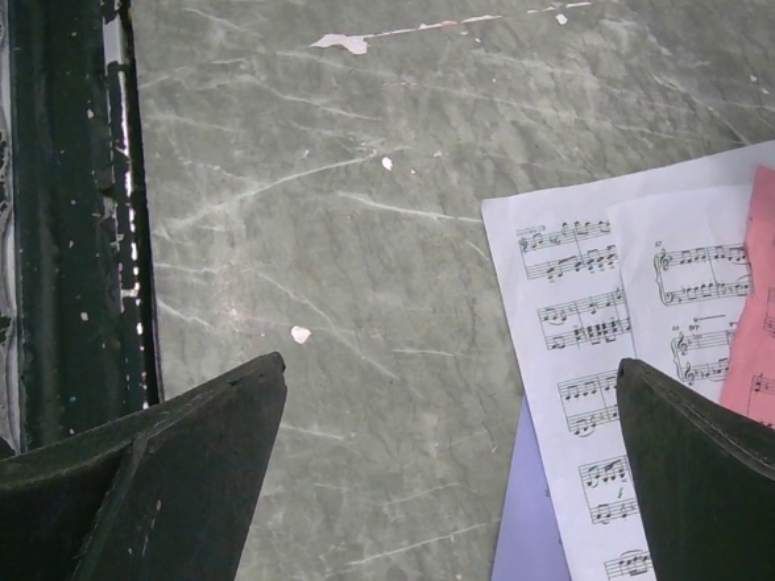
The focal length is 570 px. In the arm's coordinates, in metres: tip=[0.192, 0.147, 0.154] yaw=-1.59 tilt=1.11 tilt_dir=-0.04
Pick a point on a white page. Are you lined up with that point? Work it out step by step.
White page: at (562, 294)
Going straight down, the gripper lands at: (448, 406)
Offset right in the picture ≈ 0.060 m
Offset up in the picture ≈ 0.059 m
Picture right, in the arm's axes = (cos(yaw), sin(yaw)) = (cos(-1.59), sin(-1.59)) = (-0.019, -1.000)
Picture up, in the arm's axes = (-sin(yaw), cos(yaw)) = (1.000, -0.019)
Move = offset right · picture right + offset up · picture up = 0.060 · (-0.019, -1.000) + 0.059 · (1.000, -0.019) = (0.058, -0.061) m
New position = tip + move = (0.192, 0.147) + (0.058, -0.061) = (0.250, 0.086) m
Length of the move = √(0.058² + (-0.061)²) = 0.084 m
Lined up (within 0.02 m)? 0.084 ≥ 0.02, so no
